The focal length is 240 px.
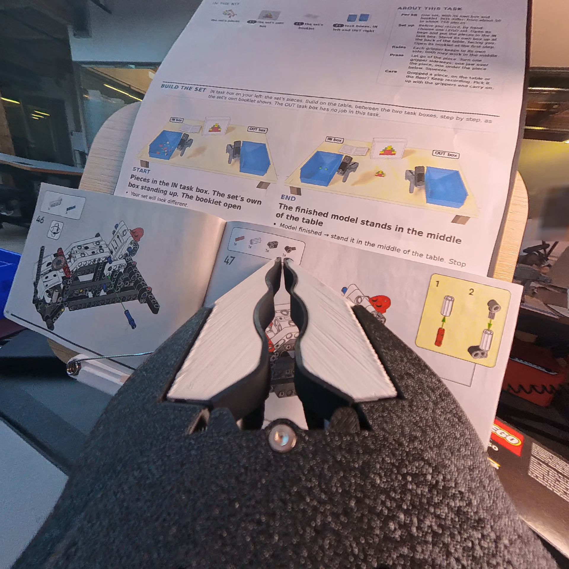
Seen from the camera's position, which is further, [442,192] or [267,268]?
[442,192]

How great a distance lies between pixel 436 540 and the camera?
3.9cm

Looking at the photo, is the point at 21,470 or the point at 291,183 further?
the point at 21,470

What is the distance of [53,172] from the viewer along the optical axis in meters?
2.321

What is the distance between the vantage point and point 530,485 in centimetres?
16.9

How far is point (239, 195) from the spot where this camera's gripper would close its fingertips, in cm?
6.8

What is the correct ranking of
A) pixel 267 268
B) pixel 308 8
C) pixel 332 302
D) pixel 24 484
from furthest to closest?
pixel 24 484
pixel 308 8
pixel 267 268
pixel 332 302

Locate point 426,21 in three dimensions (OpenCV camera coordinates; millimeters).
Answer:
(112, -207, 188)

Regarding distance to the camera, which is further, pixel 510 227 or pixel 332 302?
pixel 510 227

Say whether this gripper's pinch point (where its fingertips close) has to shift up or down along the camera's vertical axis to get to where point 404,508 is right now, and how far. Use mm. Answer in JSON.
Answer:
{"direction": "down", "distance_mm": 54}

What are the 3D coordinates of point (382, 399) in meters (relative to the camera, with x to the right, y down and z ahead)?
(0.026, 0.031, 0.064)

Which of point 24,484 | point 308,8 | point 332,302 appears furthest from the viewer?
point 24,484

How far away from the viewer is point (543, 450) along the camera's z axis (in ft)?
0.650

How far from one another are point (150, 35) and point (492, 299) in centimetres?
556.2

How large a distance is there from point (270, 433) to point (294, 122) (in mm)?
200

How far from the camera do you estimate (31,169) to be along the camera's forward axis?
2196mm

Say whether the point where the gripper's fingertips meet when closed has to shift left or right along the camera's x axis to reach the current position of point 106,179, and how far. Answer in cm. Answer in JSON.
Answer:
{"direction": "left", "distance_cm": 15.6}

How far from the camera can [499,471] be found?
0.574 feet

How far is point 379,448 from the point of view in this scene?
0.050 metres

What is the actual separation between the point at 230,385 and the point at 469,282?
0.150 metres

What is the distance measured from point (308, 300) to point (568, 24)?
154.89 inches

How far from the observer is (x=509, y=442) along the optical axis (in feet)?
0.653

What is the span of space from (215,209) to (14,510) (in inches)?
13.00

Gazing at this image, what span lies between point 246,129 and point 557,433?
6.785 ft

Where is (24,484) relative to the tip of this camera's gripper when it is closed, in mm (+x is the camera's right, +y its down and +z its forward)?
(-257, 212, 83)

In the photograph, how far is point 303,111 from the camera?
7.07 inches

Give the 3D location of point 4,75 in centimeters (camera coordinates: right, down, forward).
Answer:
(-463.2, -344.8, 394.2)
